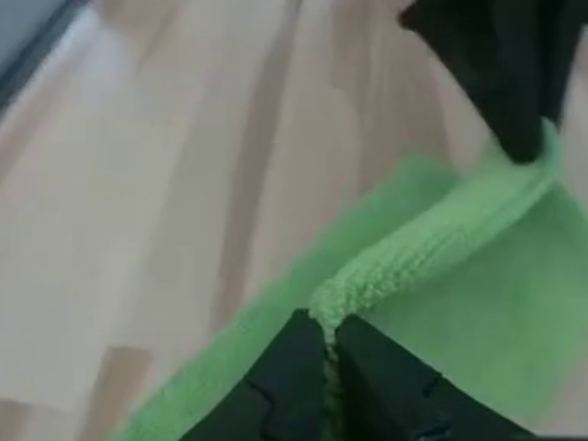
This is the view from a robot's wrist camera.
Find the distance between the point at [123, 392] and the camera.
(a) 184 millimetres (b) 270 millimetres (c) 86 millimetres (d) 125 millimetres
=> a
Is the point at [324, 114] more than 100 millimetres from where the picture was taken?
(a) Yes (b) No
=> a
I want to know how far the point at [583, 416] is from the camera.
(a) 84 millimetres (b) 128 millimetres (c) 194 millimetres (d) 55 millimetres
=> c
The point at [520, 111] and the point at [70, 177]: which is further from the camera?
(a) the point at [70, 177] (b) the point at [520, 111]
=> a
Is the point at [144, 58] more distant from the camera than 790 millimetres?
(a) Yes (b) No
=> b
